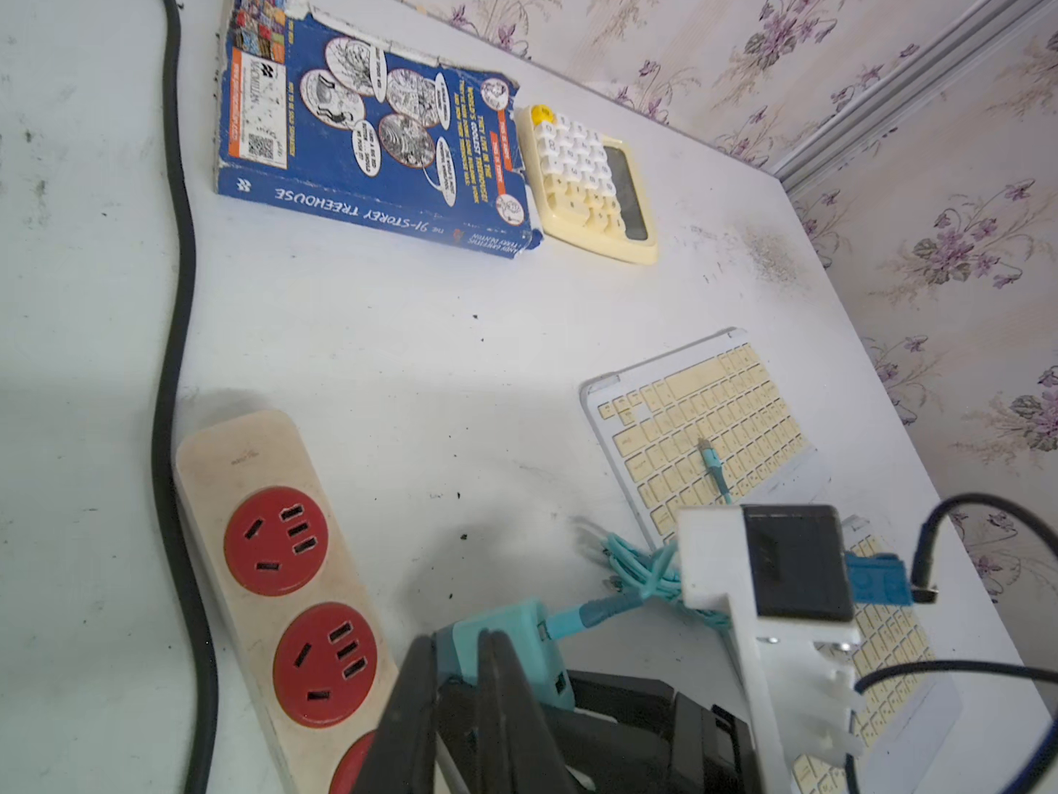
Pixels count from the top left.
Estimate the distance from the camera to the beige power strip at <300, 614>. About 17.5 cm
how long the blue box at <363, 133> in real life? About 19.2 cm
